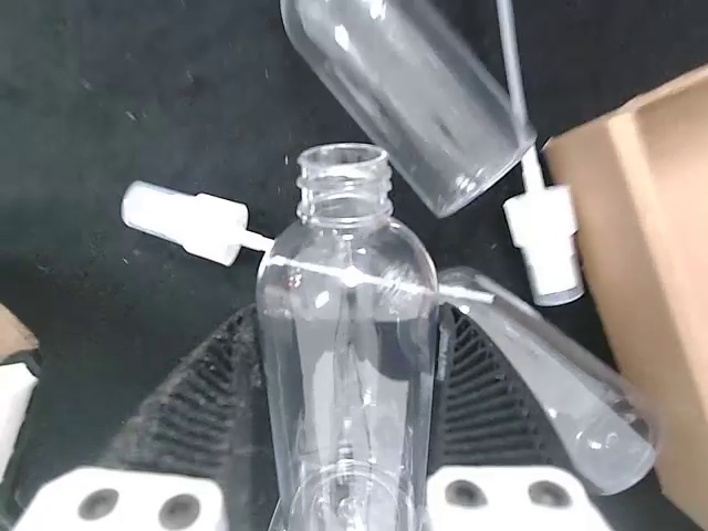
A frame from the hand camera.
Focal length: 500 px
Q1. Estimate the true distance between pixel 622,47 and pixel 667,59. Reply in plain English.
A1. Measured point to point, pixel 622,47 and pixel 667,59 are 1.8 cm apart.

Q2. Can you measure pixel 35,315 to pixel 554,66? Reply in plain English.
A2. From pixel 35,315 to pixel 554,66 it is 22.4 cm.

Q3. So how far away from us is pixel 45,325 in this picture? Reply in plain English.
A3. The depth of pixel 45,325 is 20.0 cm.

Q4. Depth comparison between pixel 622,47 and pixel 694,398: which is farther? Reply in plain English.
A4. Of the pair pixel 622,47 and pixel 694,398, the one farther out is pixel 622,47.

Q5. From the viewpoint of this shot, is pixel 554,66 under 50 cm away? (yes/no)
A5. Yes

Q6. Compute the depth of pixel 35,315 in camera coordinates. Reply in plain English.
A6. From where the picture was taken, pixel 35,315 is about 20.0 cm away.

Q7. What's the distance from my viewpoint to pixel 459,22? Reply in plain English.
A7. The camera sees pixel 459,22 at a depth of 19.1 cm.

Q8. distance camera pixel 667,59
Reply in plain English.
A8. The picture puts pixel 667,59 at a depth of 19.2 cm.

